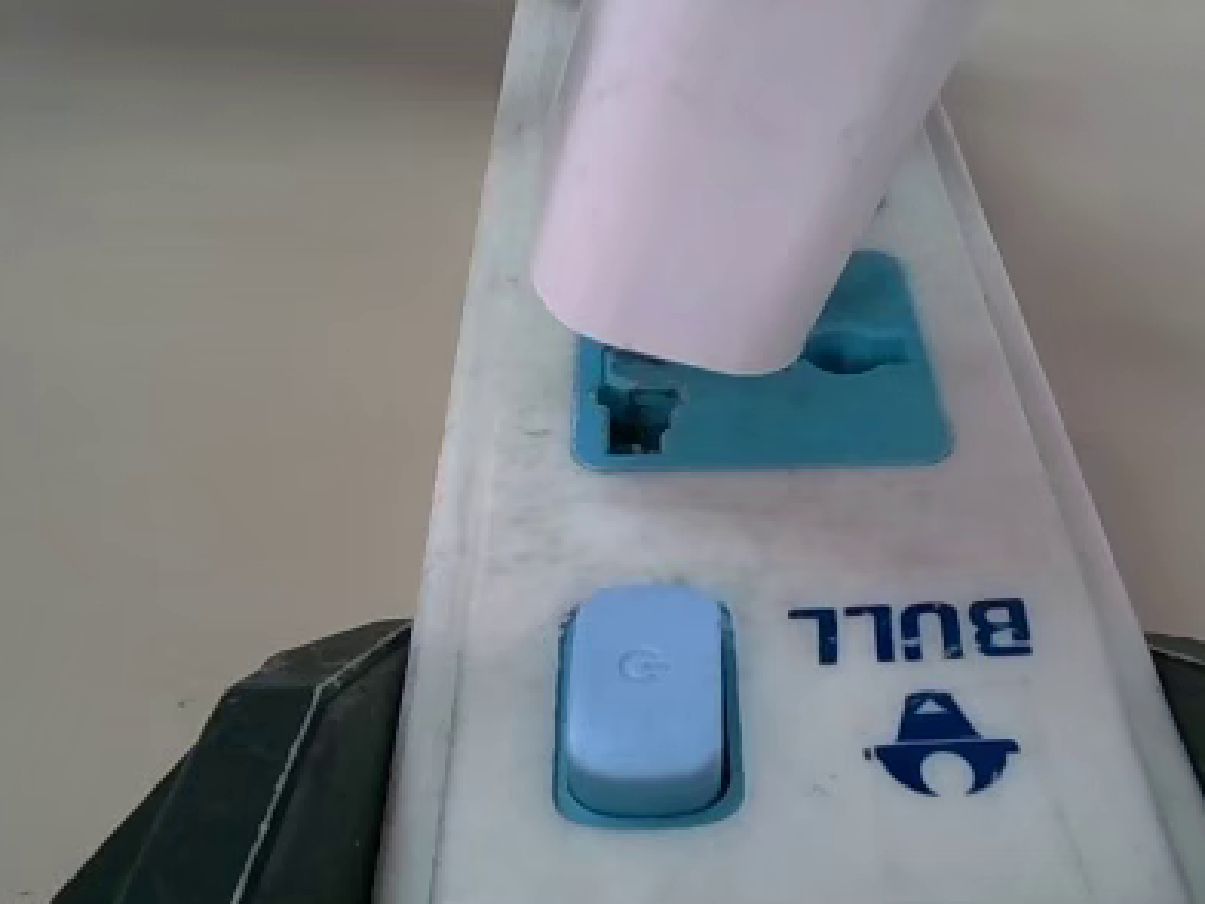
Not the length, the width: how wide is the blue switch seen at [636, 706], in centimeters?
1.2 cm.
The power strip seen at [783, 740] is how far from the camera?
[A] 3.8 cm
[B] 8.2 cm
B
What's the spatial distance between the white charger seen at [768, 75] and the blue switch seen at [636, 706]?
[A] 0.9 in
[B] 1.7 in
B
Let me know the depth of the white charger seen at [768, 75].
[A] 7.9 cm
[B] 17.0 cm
A
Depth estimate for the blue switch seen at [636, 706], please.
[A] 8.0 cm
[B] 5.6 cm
A
